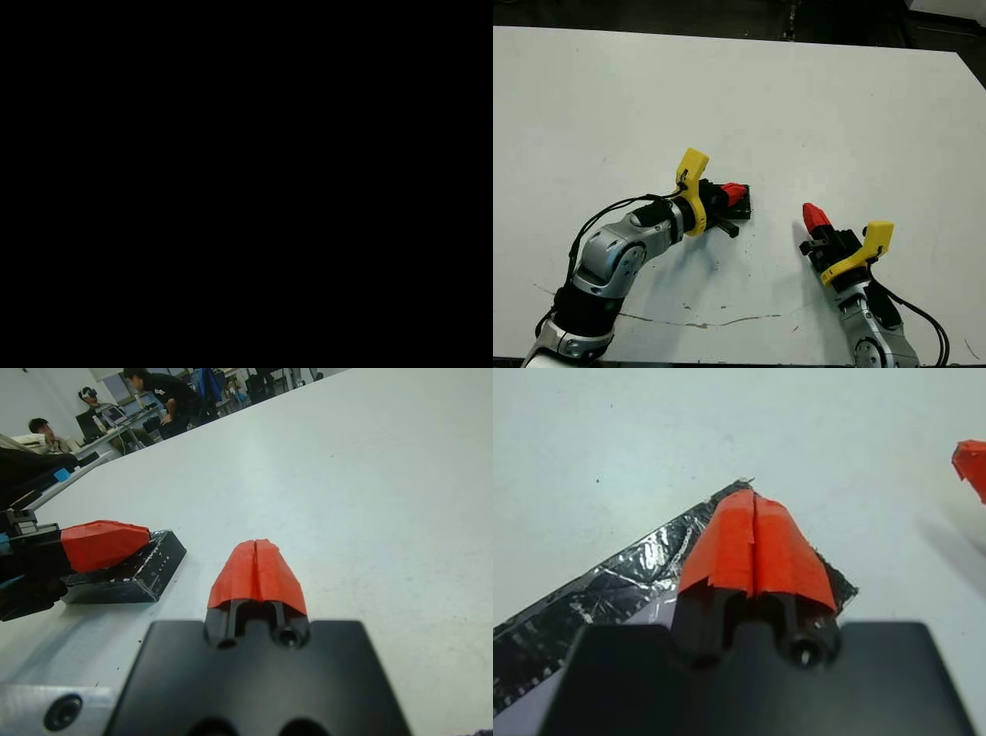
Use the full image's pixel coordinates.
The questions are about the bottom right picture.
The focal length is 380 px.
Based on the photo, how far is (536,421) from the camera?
0.143 meters

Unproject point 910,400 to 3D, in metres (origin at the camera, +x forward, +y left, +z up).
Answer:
(0.235, -0.108, 0.096)

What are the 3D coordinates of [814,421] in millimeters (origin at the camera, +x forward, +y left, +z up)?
(193, -39, 67)

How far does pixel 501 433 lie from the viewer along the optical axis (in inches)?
5.36

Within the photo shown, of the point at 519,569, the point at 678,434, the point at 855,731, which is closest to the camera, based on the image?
the point at 855,731

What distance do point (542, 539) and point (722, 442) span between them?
84 mm

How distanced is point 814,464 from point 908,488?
0.176 feet

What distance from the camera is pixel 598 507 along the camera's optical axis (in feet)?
0.439

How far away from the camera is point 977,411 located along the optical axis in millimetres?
256

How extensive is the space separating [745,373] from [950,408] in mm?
146

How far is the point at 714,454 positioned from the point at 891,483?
0.302ft

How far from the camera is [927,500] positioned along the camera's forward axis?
0.191m

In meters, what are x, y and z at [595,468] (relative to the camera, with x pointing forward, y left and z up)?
(0.141, 0.053, 0.031)

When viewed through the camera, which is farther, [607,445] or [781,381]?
[781,381]

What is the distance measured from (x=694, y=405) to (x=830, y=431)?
7.1cm

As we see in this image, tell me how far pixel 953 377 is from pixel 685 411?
8.56 inches

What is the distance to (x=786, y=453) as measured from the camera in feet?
0.577

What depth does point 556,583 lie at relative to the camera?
0.117m

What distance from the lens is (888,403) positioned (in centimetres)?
22.5

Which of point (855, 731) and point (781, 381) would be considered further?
point (781, 381)

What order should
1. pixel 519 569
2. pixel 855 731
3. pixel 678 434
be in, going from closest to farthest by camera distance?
pixel 855 731 → pixel 519 569 → pixel 678 434

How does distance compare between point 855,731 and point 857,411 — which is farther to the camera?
point 857,411

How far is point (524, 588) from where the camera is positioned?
0.374 ft
